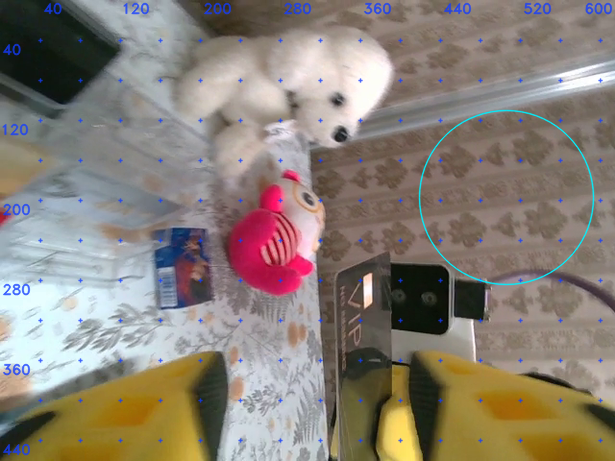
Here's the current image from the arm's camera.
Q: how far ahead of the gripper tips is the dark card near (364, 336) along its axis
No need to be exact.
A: ~29 mm.
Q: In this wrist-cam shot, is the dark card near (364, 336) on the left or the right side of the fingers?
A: Right.
